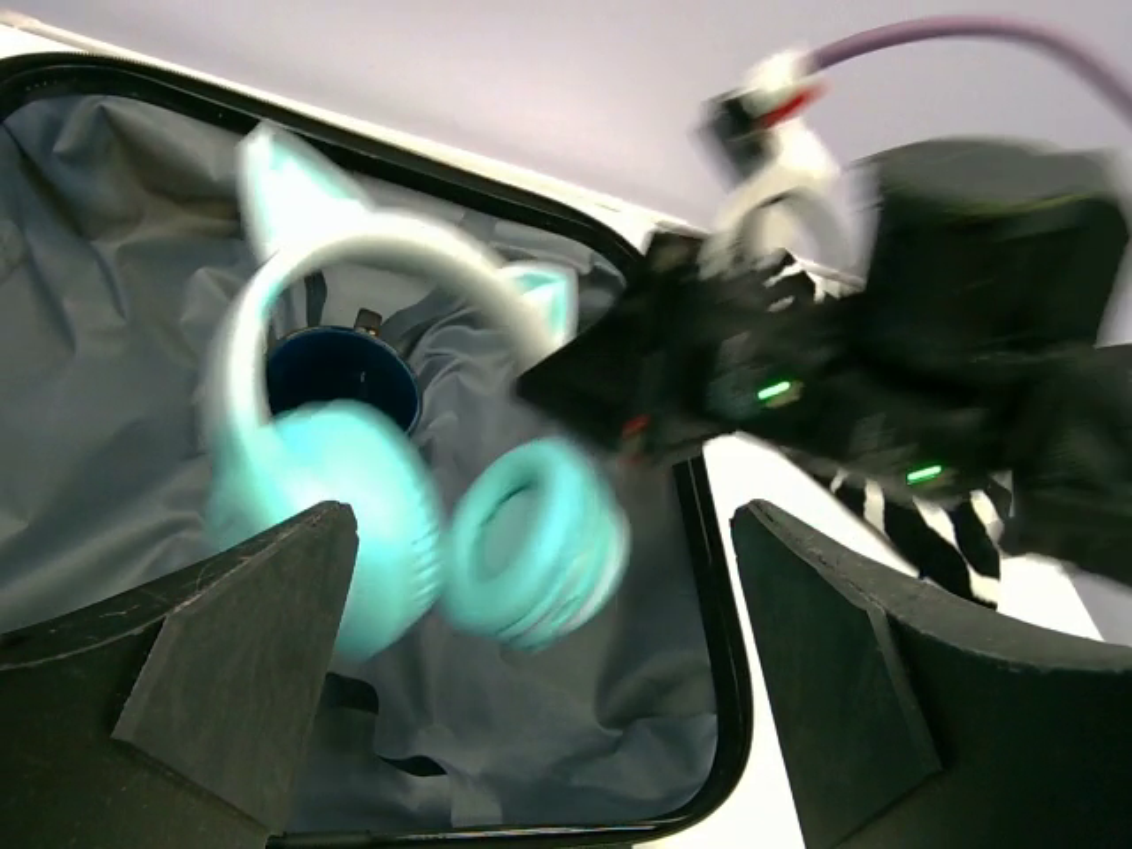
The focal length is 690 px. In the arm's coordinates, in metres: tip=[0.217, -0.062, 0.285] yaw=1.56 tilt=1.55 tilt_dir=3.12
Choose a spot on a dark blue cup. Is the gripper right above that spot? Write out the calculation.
Dark blue cup: at (321, 363)
Where the gripper would land: (338, 762)
Offset right in the picture ≈ -0.058 m
Offset up in the picture ≈ 0.202 m
Picture right, in the arm's axes = (cos(yaw), sin(yaw)) = (cos(1.56), sin(1.56)) = (0.011, 1.000)
Picture up, in the arm's axes = (-sin(yaw), cos(yaw)) = (-1.000, 0.011)
Move = offset right × picture right + offset up × picture up = -0.058 × (0.011, 1.000) + 0.202 × (-1.000, 0.011) = (-0.203, -0.056) m
Target = tip + move = (0.217, -0.062) + (-0.203, -0.056) = (0.014, -0.118) m
Length of the move = √((-0.203)² + (-0.056)²) = 0.211 m
Lined up (within 0.02 m)? 0.211 ≥ 0.02, so no
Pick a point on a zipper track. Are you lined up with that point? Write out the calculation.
Zipper track: at (32, 78)
Where the gripper would land: (338, 762)
Offset right in the picture ≈ -0.241 m
Offset up in the picture ≈ 0.306 m
Picture right, in the arm's axes = (cos(yaw), sin(yaw)) = (cos(1.56), sin(1.56)) = (0.011, 1.000)
Picture up, in the arm's axes = (-sin(yaw), cos(yaw)) = (-1.000, 0.011)
Move = offset right × picture right + offset up × picture up = -0.241 × (0.011, 1.000) + 0.306 × (-1.000, 0.011) = (-0.309, -0.238) m
Target = tip + move = (0.217, -0.062) + (-0.309, -0.238) = (-0.092, -0.300) m
Length of the move = √((-0.309)² + (-0.238)²) = 0.390 m
Lined up (within 0.02 m)? 0.390 ≥ 0.02, so no
